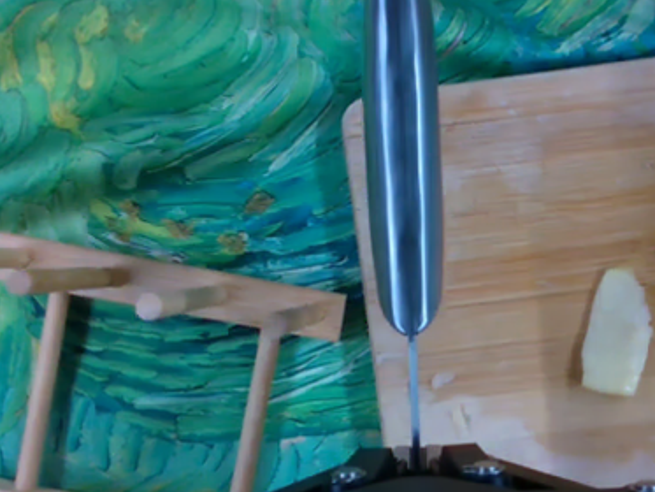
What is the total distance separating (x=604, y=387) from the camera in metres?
0.342

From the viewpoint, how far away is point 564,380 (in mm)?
353

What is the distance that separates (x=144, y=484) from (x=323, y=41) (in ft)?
0.733

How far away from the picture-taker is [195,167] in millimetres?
381

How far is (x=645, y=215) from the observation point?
0.348 meters

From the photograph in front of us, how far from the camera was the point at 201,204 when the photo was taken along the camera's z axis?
1.254 feet

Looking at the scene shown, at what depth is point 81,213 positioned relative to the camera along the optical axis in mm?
391

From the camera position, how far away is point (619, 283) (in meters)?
0.344

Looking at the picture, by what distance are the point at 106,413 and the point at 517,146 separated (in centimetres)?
22.9

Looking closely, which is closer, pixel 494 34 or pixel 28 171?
pixel 494 34

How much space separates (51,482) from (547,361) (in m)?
0.240

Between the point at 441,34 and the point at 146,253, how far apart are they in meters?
0.172

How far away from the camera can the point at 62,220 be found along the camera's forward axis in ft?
1.288

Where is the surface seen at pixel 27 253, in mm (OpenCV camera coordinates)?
(-136, 4, 384)

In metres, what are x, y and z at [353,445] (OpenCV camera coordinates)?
(0.012, 0.093, 0.371)

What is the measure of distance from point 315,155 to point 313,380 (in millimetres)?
105

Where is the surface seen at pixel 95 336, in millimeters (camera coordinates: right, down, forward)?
(-108, 43, 390)

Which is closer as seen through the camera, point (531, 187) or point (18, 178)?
point (531, 187)

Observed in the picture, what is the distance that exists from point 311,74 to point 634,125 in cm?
15.1

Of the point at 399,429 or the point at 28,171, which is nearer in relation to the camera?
the point at 399,429

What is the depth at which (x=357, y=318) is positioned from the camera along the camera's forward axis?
37.0 cm
